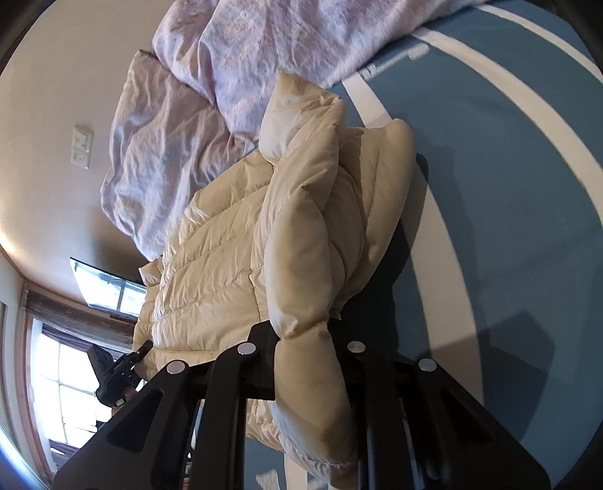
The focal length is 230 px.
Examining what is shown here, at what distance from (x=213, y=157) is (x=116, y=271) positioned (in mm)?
993

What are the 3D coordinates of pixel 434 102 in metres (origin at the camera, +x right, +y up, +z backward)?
(0.115, 0.122, -0.148)

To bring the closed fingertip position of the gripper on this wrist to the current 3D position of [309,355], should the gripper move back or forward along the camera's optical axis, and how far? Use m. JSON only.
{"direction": "back", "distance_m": 0.060}

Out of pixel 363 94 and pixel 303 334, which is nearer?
pixel 303 334

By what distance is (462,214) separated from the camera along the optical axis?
0.114 meters

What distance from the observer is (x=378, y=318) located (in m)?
0.136

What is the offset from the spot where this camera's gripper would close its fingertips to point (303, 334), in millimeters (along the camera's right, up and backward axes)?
(0, 6, 53)

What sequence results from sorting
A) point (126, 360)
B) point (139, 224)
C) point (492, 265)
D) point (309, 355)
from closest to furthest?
point (309, 355) → point (492, 265) → point (126, 360) → point (139, 224)

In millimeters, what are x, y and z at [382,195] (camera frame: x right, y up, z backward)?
(42, 25, -112)

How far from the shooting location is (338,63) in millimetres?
247

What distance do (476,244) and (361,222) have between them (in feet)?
0.228

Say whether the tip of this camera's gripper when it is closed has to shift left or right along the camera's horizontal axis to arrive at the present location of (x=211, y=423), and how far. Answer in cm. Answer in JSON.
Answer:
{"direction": "left", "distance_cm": 2.4}

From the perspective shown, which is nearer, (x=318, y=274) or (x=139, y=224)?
(x=318, y=274)

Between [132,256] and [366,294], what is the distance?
1.305 metres

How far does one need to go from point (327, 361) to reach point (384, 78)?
27.8 centimetres

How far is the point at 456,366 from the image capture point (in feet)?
0.293

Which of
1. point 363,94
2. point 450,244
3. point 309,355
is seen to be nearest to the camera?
point 309,355

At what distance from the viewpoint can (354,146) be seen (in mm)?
123

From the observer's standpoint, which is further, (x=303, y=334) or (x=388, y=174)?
(x=388, y=174)

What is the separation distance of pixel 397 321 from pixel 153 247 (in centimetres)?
77.3

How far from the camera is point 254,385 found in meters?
0.064

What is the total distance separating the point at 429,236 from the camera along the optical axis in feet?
0.418

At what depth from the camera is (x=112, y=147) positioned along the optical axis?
0.405 meters

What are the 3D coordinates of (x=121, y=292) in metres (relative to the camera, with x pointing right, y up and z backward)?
(-2.713, -0.716, -2.693)

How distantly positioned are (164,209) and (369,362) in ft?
2.096

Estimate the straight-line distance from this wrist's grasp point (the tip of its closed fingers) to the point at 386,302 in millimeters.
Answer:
53

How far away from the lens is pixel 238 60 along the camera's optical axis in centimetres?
25.8
